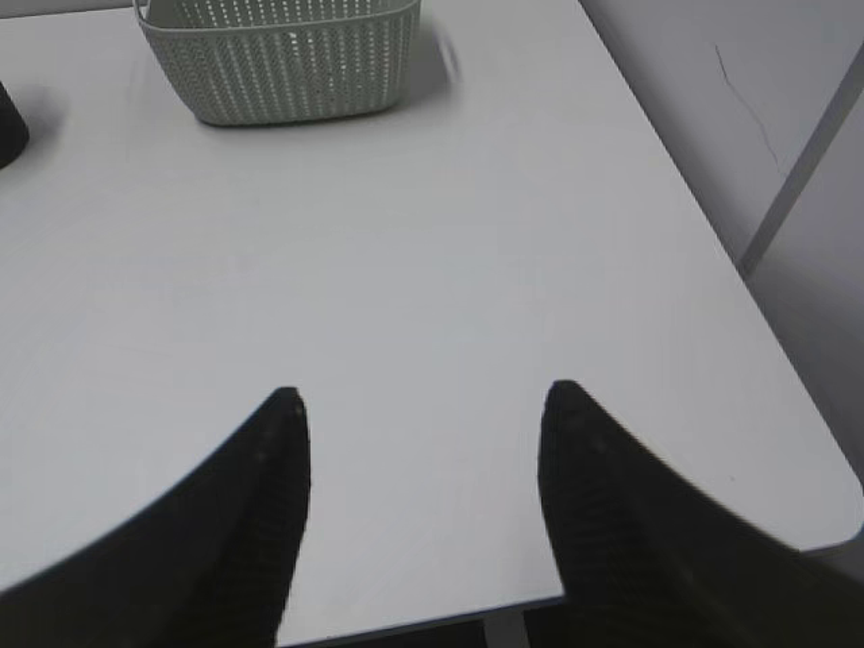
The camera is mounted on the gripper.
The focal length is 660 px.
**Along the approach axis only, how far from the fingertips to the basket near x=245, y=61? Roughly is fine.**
Roughly 41 cm

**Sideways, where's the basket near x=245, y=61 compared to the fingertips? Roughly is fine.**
12 cm left

